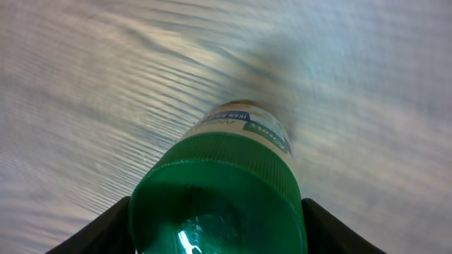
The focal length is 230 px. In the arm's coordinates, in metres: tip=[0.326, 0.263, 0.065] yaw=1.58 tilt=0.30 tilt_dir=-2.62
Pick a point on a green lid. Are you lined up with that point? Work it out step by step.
Green lid: pixel (215, 201)
Where the gripper would land: (223, 209)
Gap right in the image ≈ 0.001 m
Gap up in the image ≈ 0.017 m
Image right, in the arm's axes = (cos(yaw), sin(yaw)) = (cos(1.58), sin(1.58)) = (-0.009, 1.000)
Image up, in the arm's axes = (-sin(yaw), cos(yaw)) = (-1.000, -0.009)
Move = gap right * image right + gap up * image up = 0.001 * (-0.009, 1.000) + 0.017 * (-1.000, -0.009) = (-0.017, 0.001) m
New position = tip + move = (0.326, 0.263) + (-0.017, 0.001) = (0.309, 0.264) m
Length of the move = sqrt((-0.017)^2 + 0.001^2) = 0.017 m
Lined up (within 0.02 m)? 0.017 < 0.02, so yes
